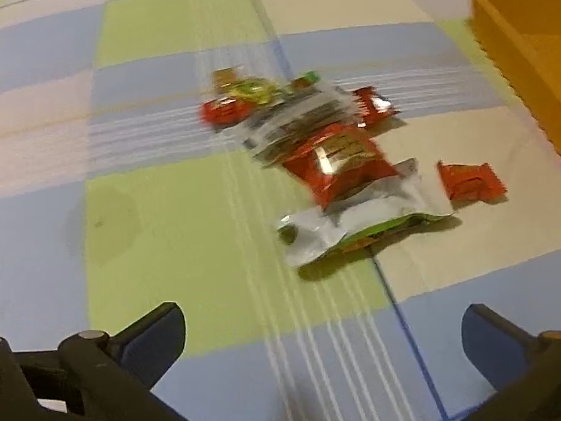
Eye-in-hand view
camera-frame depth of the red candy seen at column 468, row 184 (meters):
0.306
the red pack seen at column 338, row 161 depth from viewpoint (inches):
10.5
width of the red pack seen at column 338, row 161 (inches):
1.9
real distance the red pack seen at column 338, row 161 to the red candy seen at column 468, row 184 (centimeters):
9.8
